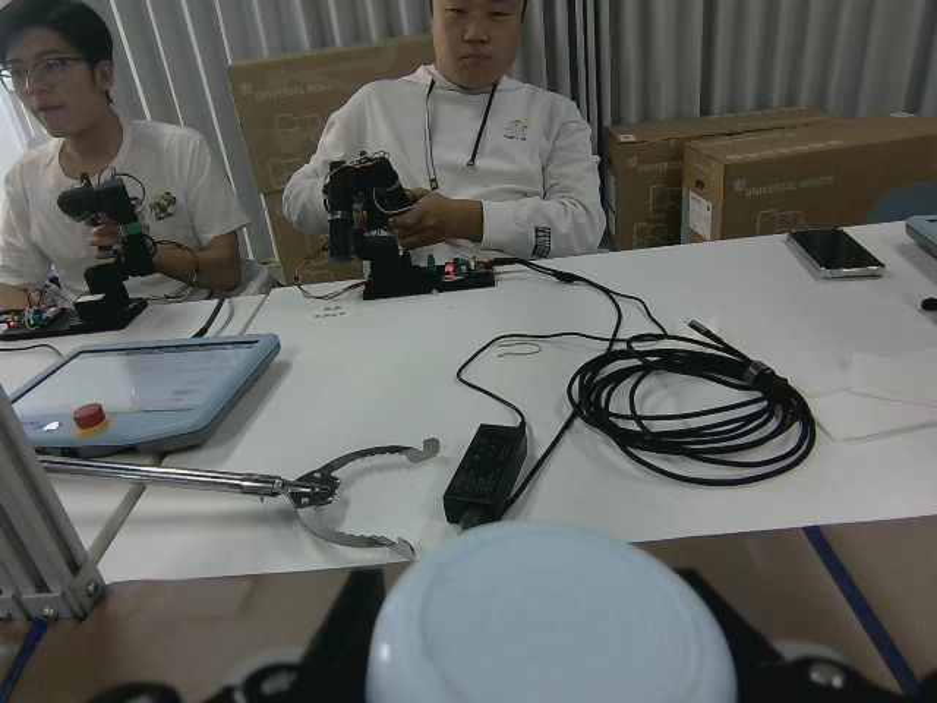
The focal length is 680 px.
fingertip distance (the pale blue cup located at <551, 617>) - 46 millimetres
